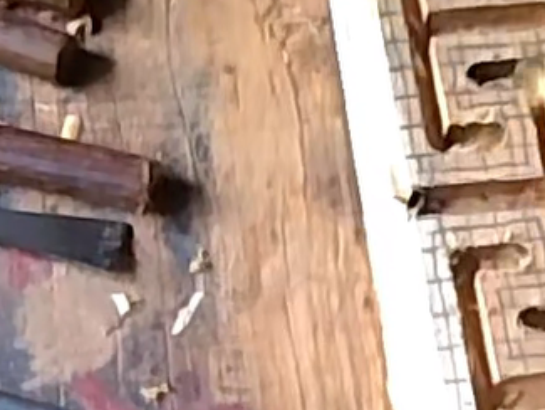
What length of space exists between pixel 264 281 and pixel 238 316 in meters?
0.014

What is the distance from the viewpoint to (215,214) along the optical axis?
0.345 metres

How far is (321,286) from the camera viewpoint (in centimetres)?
33.5

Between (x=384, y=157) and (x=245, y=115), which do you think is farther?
(x=245, y=115)

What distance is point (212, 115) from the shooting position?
0.358 meters

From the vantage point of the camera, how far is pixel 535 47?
0.336 metres

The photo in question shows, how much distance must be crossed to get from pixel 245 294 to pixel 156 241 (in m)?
0.035

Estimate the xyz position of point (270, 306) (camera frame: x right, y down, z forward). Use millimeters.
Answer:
(-1, 33, 333)

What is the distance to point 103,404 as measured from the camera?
0.323 m

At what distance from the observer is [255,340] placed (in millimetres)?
330

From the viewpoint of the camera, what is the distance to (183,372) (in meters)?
0.327

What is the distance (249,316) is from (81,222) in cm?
6.4

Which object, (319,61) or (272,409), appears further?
(319,61)

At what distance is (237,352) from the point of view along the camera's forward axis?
1.082ft

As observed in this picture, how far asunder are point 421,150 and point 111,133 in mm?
108

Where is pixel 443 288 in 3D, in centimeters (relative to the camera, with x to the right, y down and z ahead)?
(5.0, 2.5, 30.6)

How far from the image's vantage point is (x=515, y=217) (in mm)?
315

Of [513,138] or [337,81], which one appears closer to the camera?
[513,138]

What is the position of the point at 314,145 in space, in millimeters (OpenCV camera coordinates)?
(14, -20, 355)
